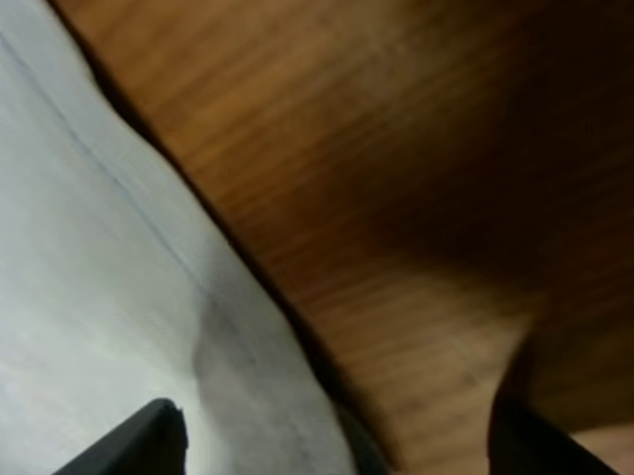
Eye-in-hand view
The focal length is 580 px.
How far apart, point to point, are the spot at pixel (460, 412) and the spot at pixel (198, 232)?
A: 36 mm B: 116 mm C: 79 mm D: 53 mm
=> D
What's the distance from my viewpoint to the spot at pixel (198, 232)?
A: 36 mm B: 93 mm C: 58 mm D: 150 mm
=> B
how far away is the spot at pixel (249, 359) from the spot at pixel (440, 308)
A: 36 mm B: 20 mm
=> A
Please tell me the depth of the spot at pixel (440, 308) as seen from the camera.
A: 88 mm B: 138 mm
=> A
Would you say the spot at pixel (458, 168) lies more than 100 mm from where the camera is?
A: Yes B: No
=> B
farther from camera: the spot at pixel (371, 131) than the spot at pixel (249, 359)?
A: Yes B: No
=> B
